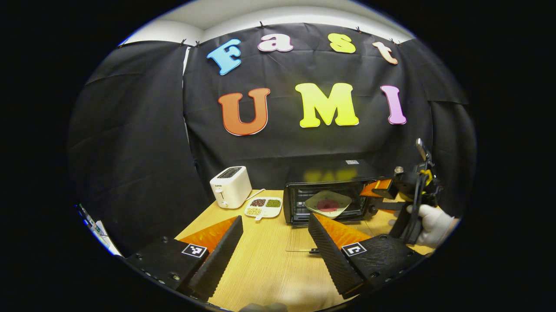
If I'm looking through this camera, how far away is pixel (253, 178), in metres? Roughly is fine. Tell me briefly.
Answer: From where the picture was taken, pixel (253, 178) is about 0.73 metres away.
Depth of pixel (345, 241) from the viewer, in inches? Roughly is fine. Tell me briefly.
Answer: Looking through the camera, pixel (345, 241) is about 3 inches away.
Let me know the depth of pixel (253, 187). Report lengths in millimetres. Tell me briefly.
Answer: Measured from the camera, pixel (253, 187) is 743 millimetres away.
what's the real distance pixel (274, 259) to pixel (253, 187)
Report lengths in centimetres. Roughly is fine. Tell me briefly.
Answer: The estimated distance from pixel (253, 187) to pixel (274, 259) is 49 centimetres.
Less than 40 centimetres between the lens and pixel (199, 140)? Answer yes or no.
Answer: No
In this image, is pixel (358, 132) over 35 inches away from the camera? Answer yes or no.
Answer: No
